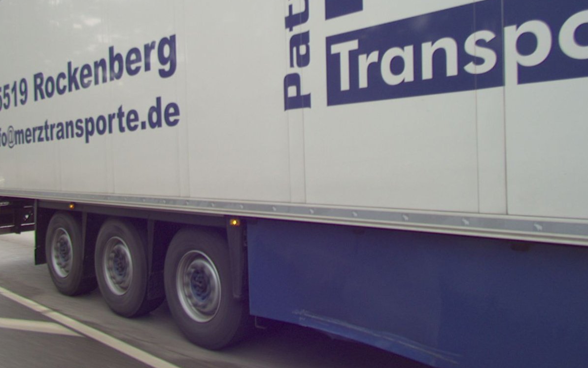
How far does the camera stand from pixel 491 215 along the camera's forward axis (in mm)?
2449

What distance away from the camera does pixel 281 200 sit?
324 centimetres

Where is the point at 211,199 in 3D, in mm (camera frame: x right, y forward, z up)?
(-637, 3756, -117)

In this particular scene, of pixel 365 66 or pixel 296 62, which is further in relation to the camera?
pixel 296 62

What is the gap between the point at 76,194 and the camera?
5194 millimetres

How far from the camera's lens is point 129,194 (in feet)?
14.8

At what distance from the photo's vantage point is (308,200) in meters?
3.09

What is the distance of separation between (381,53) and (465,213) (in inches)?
38.1

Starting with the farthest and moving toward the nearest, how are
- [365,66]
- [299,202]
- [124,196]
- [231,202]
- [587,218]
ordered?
[124,196] > [231,202] > [299,202] > [365,66] > [587,218]

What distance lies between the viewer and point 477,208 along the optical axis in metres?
2.49

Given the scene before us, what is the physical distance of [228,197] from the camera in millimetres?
3646

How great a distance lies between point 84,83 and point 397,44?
355 centimetres

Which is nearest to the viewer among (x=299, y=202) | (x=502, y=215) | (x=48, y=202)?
(x=502, y=215)

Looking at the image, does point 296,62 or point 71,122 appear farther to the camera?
point 71,122

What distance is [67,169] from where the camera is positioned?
5369 mm

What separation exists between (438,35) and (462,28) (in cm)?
12

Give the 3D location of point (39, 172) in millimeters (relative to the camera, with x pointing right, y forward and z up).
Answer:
(-3194, 5853, 130)

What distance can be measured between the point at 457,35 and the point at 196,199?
222cm

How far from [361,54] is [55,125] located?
161 inches

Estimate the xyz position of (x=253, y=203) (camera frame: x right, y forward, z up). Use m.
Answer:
(-0.28, 3.38, -0.13)

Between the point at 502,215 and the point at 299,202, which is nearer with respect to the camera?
the point at 502,215

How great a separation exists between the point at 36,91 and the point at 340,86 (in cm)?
450

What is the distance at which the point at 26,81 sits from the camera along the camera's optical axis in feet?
19.6
